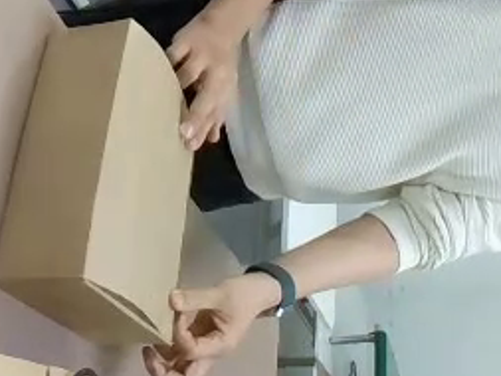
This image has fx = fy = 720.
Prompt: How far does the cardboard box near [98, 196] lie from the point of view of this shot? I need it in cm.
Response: That's 53.1 cm.

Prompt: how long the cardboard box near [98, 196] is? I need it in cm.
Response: Around 27.5 cm, longest side.

